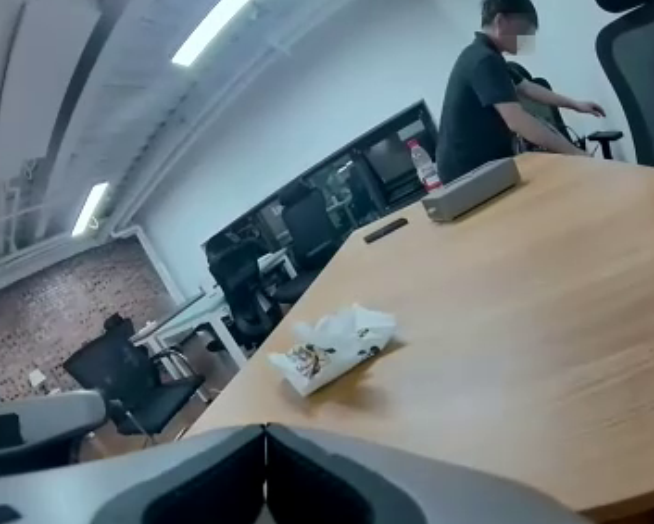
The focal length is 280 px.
which is nearer, the pack at (334, 345) or the spot at pixel (15, 311) Answer: The pack at (334, 345).
the camera and the spot at pixel (384, 265) more than 0.4 meters apart? Return a boolean. Answer: true
distance camera the spot at pixel (327, 232)
No need to be exact. Answer: 2.1 meters or so.
The spot at pixel (262, 123) — depth? No need to be exact. Answer: It's 3.2 meters away.
For the spot at pixel (236, 219) and the spot at pixel (349, 408), how much farther from the camera is the first? No need to be exact. Answer: The spot at pixel (236, 219) sits 3.5 meters further back.
How far away from the viewer does the spot at pixel (251, 186) sit? No need to be exact. Answer: Maybe 3.5 meters.
Judging from the image, how far is the spot at pixel (384, 265) from the pack at (334, 345)? No need to be exact. Answer: Just about 0.3 meters.
Tell me the distance between the spot at pixel (15, 311) and the spot at pixel (327, 232). No need to be exact. Answer: roughly 4.3 meters
